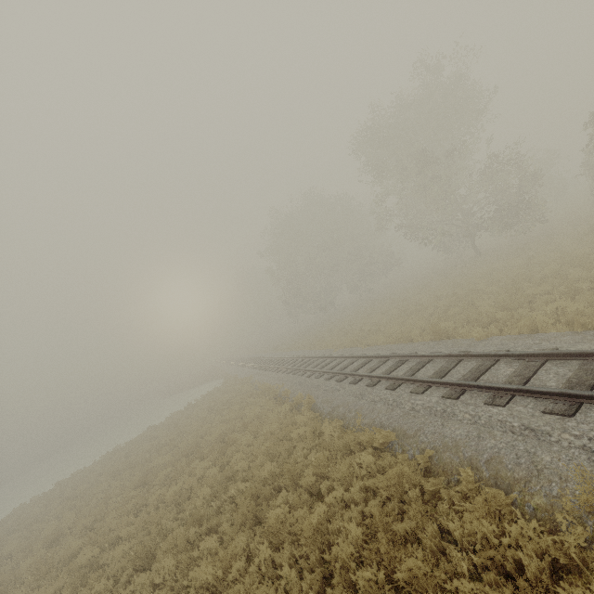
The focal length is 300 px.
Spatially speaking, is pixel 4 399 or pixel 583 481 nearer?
pixel 583 481

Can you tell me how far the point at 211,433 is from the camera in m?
17.2

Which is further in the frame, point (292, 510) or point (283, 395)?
point (283, 395)

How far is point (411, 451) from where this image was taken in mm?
7125

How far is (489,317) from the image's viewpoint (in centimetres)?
1235

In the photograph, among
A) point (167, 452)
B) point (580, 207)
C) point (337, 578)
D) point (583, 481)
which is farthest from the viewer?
point (580, 207)

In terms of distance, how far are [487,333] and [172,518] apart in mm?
12450

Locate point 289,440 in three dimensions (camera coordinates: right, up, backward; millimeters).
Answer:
(-304, -5526, -11445)

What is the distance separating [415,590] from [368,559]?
86 cm

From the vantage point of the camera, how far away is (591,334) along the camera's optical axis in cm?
759

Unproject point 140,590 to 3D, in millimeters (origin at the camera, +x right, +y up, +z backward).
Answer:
(-3859, -7248, -7328)

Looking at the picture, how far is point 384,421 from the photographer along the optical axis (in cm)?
862

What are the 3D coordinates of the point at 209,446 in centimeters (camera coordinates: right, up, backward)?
(-456, -779, -1544)

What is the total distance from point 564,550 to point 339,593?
3.36m

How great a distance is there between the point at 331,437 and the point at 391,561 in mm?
4742

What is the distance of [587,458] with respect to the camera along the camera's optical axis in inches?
182

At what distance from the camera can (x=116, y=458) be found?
2381cm

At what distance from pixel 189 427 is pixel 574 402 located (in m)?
21.2

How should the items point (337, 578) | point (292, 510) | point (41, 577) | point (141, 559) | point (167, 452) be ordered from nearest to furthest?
1. point (337, 578)
2. point (292, 510)
3. point (141, 559)
4. point (41, 577)
5. point (167, 452)

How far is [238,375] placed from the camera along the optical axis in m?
32.9
